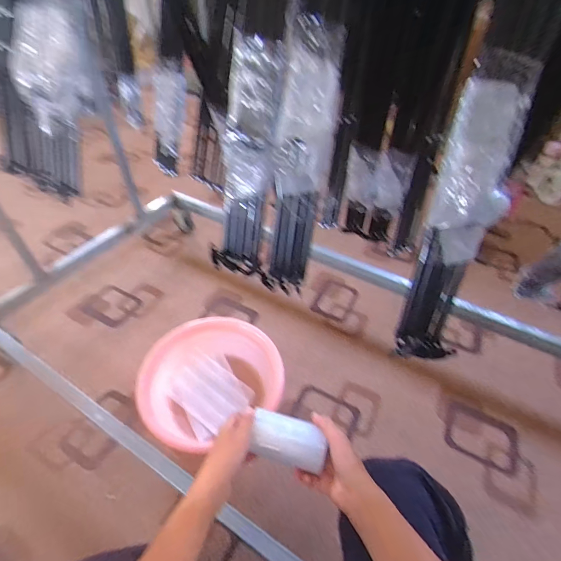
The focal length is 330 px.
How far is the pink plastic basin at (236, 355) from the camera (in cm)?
91.6
